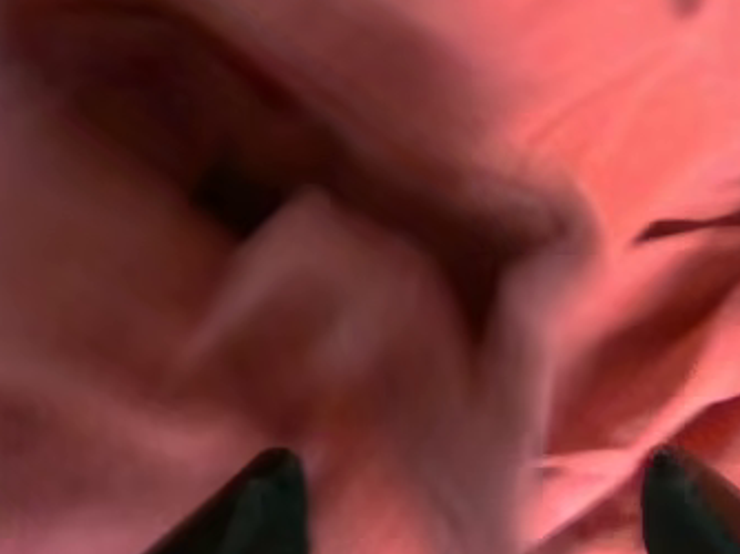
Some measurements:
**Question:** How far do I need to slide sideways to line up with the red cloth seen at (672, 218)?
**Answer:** right by 0.054m

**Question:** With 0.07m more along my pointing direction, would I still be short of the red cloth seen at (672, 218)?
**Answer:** yes

